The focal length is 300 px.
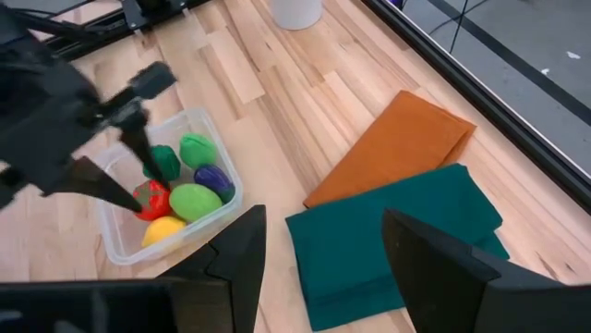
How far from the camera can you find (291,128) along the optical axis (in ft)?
1.515

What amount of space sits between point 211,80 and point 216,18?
6.71 inches

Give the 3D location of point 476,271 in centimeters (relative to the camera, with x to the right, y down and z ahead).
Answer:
(3.9, 2.2, 6.4)

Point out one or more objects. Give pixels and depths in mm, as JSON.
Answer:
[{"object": "dark green cloth", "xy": [346, 247], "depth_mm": 348}]

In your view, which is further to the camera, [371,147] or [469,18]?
[469,18]

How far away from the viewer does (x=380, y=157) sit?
0.407m

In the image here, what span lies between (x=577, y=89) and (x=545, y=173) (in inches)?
58.04

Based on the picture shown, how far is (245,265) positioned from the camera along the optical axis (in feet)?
0.237

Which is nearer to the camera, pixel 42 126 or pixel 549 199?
pixel 42 126

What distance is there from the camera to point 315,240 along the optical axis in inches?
13.97

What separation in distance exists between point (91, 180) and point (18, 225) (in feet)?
1.030

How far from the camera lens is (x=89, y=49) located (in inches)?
24.05

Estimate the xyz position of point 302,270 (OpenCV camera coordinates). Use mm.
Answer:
(11, 115, 343)

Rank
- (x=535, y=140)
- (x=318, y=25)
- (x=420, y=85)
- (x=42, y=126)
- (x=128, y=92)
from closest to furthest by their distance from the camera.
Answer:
1. (x=42, y=126)
2. (x=128, y=92)
3. (x=535, y=140)
4. (x=420, y=85)
5. (x=318, y=25)

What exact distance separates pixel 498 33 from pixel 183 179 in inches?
73.64

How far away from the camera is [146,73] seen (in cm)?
23.9

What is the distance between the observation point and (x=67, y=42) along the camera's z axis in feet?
2.003

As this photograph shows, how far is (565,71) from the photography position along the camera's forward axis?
1.441 meters
